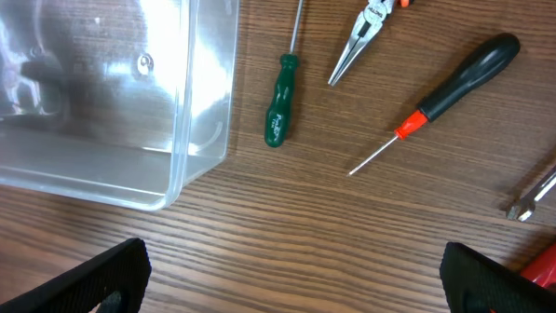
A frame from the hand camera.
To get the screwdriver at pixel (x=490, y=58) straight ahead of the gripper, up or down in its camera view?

up

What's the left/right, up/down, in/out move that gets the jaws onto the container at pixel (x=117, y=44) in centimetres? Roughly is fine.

16 to the left; 4 up; 21 forward

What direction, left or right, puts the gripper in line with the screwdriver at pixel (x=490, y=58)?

right

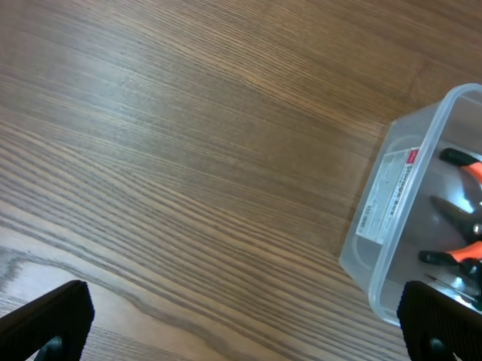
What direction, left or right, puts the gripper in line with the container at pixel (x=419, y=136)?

right

